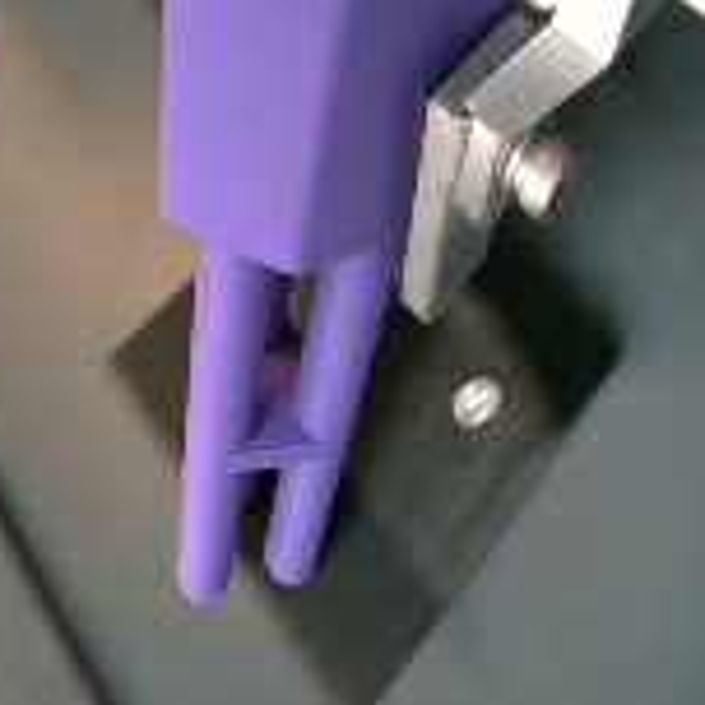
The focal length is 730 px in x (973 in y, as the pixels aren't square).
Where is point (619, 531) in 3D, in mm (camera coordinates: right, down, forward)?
(73, 37, 208)

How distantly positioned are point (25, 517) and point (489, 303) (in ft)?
0.775

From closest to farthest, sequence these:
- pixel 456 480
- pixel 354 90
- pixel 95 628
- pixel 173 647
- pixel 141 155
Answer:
pixel 354 90
pixel 456 480
pixel 141 155
pixel 173 647
pixel 95 628

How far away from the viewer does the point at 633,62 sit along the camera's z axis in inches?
7.56

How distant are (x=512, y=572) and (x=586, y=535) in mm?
24

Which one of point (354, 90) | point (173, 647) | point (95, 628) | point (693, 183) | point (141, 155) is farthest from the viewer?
point (95, 628)

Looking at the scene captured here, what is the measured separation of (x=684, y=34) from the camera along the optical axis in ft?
0.610

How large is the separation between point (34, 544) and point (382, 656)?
0.628 ft

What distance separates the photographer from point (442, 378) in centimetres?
21.9

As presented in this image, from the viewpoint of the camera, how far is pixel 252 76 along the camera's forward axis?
11.8 cm

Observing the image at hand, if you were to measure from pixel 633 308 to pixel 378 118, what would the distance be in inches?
4.11

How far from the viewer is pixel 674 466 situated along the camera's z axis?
0.654 feet

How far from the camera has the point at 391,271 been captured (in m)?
0.154

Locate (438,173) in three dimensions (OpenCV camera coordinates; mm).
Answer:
(14, -23, 123)

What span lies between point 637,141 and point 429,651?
132 mm

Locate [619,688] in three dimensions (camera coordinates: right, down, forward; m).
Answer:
(0.074, 0.070, 0.213)

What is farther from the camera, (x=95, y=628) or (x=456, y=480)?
(x=95, y=628)

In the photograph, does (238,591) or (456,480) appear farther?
(238,591)

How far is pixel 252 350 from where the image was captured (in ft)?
0.523

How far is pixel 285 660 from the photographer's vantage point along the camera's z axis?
0.878ft

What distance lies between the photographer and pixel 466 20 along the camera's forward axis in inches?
4.96

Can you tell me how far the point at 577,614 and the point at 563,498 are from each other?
0.025m

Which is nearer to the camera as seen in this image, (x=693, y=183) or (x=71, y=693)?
(x=693, y=183)
